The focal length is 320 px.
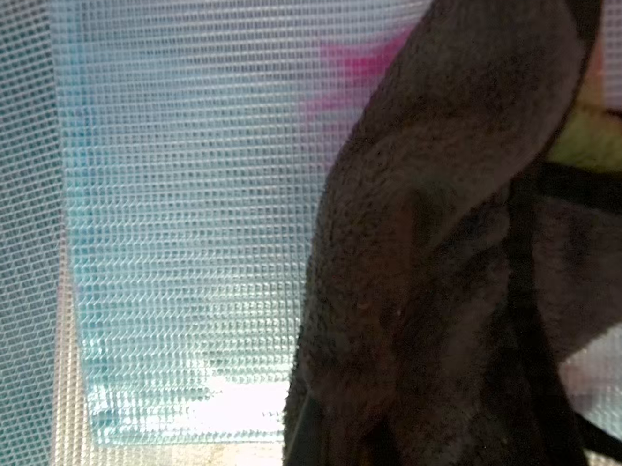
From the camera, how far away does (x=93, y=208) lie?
12.9 cm

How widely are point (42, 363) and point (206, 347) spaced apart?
2.71 inches

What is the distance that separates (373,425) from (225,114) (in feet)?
0.336

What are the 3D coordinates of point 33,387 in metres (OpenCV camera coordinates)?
(-0.112, 0.058, 0.144)

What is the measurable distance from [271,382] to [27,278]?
0.340 feet

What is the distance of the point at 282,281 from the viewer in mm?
122

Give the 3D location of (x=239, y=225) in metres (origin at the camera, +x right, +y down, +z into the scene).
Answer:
(-0.026, -0.003, 0.121)

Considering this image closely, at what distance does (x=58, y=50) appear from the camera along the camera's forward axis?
0.124m

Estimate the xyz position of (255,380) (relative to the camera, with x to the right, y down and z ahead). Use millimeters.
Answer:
(-21, 53, 129)

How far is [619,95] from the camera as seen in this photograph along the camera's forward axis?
9.0 cm

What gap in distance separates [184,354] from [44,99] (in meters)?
0.104

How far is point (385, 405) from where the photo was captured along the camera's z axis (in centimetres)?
7.4

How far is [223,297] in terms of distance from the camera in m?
0.126

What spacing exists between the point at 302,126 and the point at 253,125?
0.018 m

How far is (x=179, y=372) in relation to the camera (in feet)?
0.437

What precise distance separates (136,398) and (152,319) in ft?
0.106

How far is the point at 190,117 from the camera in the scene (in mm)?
119

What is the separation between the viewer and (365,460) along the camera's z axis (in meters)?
0.068

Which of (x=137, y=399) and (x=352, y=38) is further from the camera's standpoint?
(x=137, y=399)

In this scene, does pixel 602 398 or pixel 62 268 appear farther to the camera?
pixel 62 268

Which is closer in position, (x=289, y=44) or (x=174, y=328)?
(x=289, y=44)
